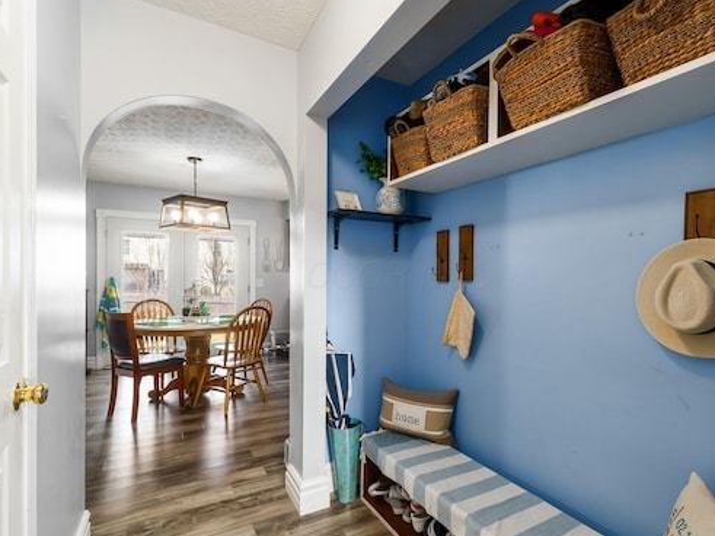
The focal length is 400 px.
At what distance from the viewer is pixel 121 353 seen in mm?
3782

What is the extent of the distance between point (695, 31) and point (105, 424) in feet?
14.1

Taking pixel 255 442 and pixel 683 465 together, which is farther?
pixel 255 442

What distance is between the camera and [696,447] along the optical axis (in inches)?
43.2

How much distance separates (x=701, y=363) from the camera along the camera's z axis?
1.10 metres

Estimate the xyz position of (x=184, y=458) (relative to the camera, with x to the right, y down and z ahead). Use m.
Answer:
(-1.16, 1.30, 2.86)

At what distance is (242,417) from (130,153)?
2.94 meters

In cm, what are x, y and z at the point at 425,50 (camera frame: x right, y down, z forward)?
(37, -116, 214)

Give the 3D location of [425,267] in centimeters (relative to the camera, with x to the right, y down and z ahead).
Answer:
(41, 0, 234)

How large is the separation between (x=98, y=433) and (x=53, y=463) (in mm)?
2254

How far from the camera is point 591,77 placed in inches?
43.7

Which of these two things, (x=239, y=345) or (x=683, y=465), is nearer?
(x=683, y=465)

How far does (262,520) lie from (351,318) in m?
1.12

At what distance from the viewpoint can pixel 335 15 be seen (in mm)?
1759

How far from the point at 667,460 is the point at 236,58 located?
8.22 feet

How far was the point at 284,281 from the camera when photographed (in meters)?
6.85

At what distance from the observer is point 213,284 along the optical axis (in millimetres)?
6466

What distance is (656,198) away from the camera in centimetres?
122

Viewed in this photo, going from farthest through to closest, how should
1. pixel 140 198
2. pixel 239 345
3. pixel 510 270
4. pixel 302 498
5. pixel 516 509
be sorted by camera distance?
pixel 140 198 > pixel 239 345 > pixel 302 498 > pixel 510 270 > pixel 516 509

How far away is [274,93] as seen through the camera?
223 cm

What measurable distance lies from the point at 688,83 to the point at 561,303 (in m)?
0.84

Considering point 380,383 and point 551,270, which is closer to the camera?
point 551,270

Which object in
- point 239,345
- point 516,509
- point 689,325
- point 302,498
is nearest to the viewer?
point 689,325
